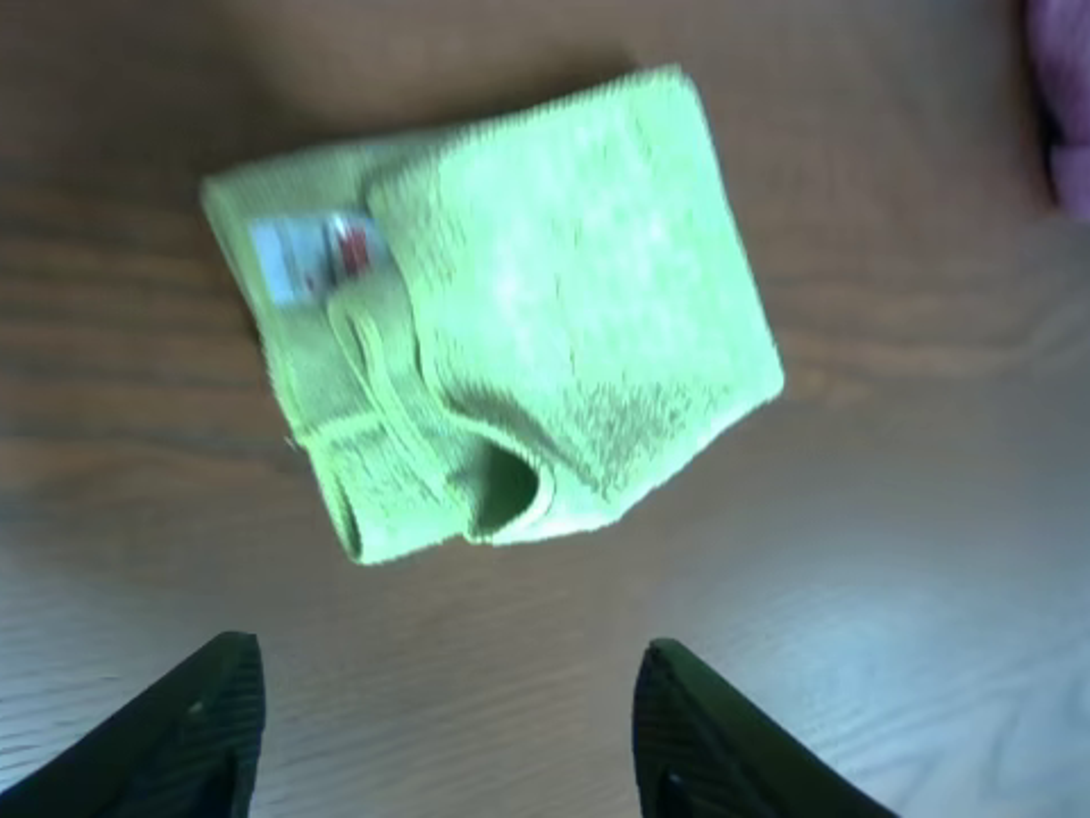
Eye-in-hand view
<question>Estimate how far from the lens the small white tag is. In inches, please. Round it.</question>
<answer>7 inches</answer>
